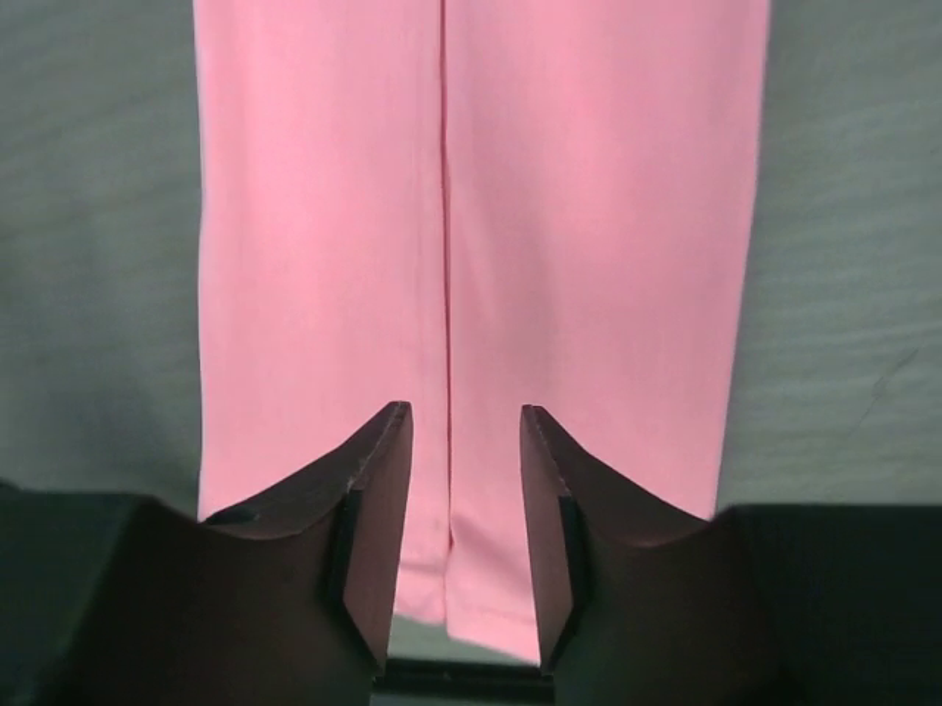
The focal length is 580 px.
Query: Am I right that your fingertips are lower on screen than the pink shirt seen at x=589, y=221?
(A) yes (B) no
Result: A
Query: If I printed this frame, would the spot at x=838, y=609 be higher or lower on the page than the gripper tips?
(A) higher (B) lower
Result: B
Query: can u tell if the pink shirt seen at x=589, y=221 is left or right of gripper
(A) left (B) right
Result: B
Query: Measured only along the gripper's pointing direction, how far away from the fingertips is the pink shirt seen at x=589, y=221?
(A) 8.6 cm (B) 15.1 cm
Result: A
